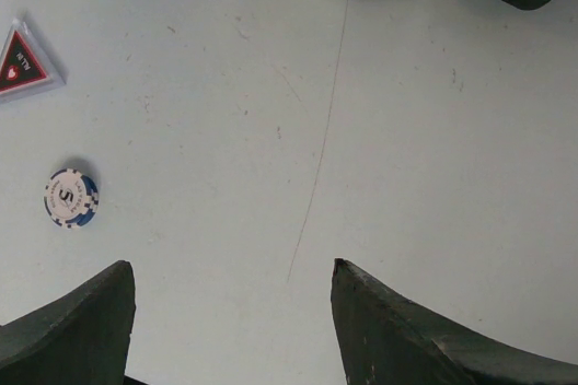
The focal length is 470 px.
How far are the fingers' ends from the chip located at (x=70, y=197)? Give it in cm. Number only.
22.6

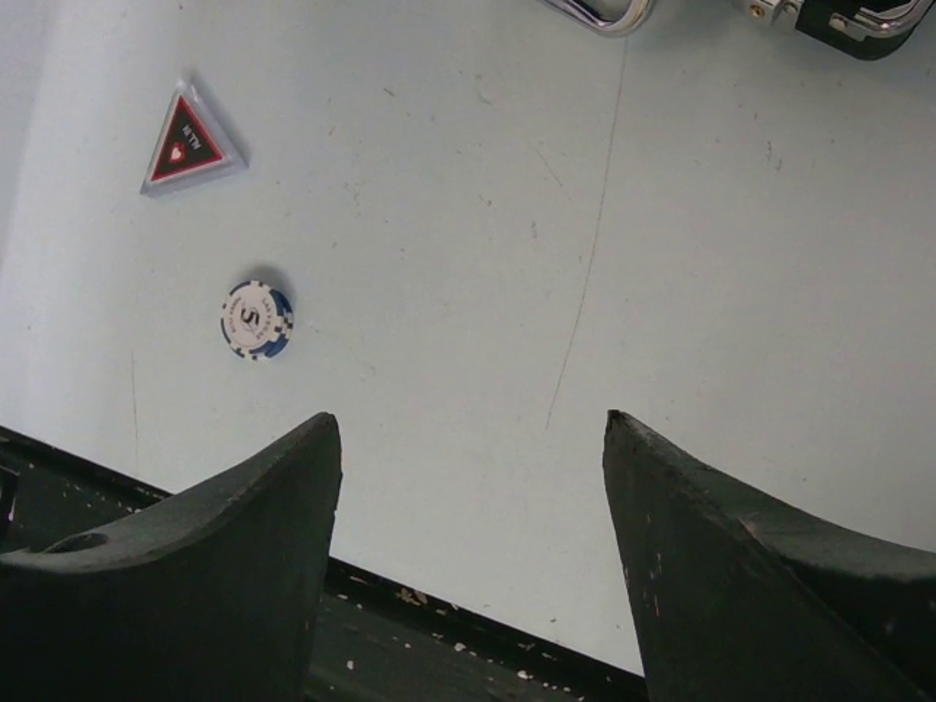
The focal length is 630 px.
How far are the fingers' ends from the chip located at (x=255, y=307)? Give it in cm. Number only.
22.8

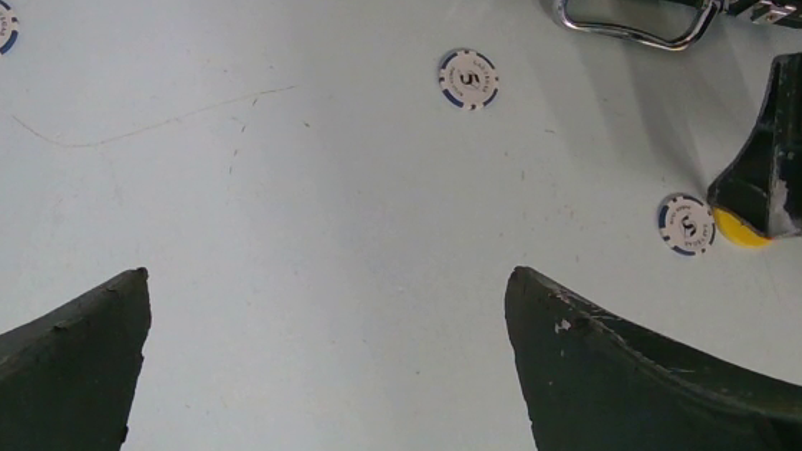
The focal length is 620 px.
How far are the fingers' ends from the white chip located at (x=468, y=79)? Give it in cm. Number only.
28.7

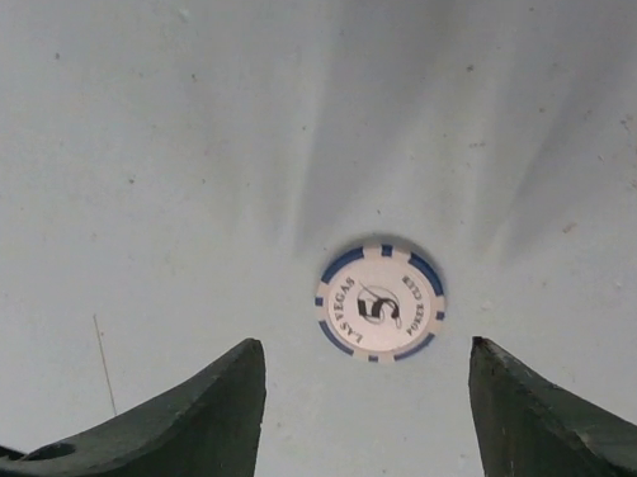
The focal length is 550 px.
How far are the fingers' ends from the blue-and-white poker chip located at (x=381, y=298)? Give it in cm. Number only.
2.4

